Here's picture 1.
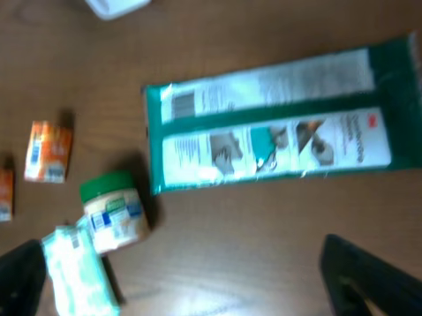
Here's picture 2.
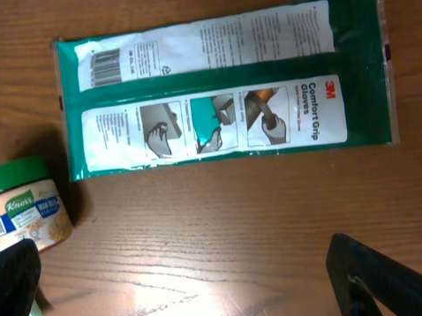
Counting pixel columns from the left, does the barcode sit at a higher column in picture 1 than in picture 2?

Yes.

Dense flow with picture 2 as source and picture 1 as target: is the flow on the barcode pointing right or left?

Right.

